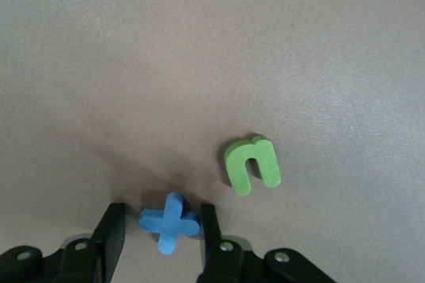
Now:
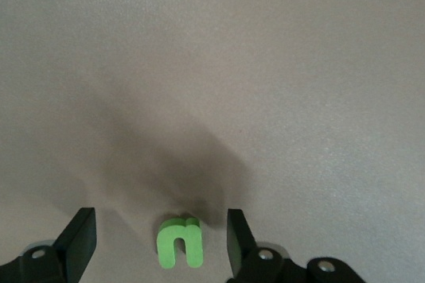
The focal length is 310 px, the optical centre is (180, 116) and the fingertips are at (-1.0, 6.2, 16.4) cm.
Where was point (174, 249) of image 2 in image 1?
[246, 172]
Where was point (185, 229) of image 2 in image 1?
[255, 146]
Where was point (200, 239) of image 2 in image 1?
[273, 154]
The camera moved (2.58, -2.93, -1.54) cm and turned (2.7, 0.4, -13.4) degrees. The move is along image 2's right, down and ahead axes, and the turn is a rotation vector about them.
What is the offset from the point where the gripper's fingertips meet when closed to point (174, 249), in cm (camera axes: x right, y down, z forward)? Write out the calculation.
Same point in image 1: (246, 172)
Lens distortion: small
With the camera's turn undone = (246, 172) rotated by (-2.7, -0.4, 13.4) degrees = (228, 201)
Parallax in x = 228 - 174 = 54 px
Pixels from centre = 228 - 180 = 48 px
Depth = (focal length × move right - pixels from centre × move ahead) / parallax = (310 × 2.58 - 48 × (-1.54)) / 54 = (799.8 - (-73.92)) / 54 = 873.72 / 54 = 16.2 cm
Right of the camera = (x - centre x) × depth / focal length = (174 - 180) × 16.2 / 310 = -0.3 cm
Down from the camera = (y - centre y) × depth / focal length = (249 - 116) × 16.2 / 310 = 7.0 cm
Offset = (right, down, depth) - fingertips = (-0.3, 7.0, 16.2) - (-1.0, 6.2, 16.4) = (0.7, 0.8, -0.2) cm
Would closing now pinch that exact spot? yes
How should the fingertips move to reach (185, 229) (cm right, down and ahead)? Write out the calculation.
Same point in image 1: (255, 146)
Lens distortion: small
With the camera's turn undone = (255, 146) rotated by (-2.7, -0.4, 13.4) degrees = (243, 177)
Parallax in x = 243 - 185 = 58 px
Pixels from centre = 243 - 180 = 63 px
Depth = (focal length × move right - pixels from centre × move ahead) / parallax = (310 × 2.58 - 63 × (-1.54)) / 58 = (799.8 - (-97.02)) / 58 = 896.82 / 58 = 15.5 cm
Right of the camera = (x - centre x) × depth / focal length = (185 - 180) × 15.5 / 310 = 0.2 cm
Down from the camera = (y - centre y) × depth / focal length = (229 - 116) × 15.5 / 310 = 5.7 cm
Offset = (right, down, depth) - fingertips = (0.2, 5.7, 15.5) - (-1.0, 6.2, 16.4) = (1.2, -0.5, -0.9) cm
Would closing now pinch that exact spot? yes
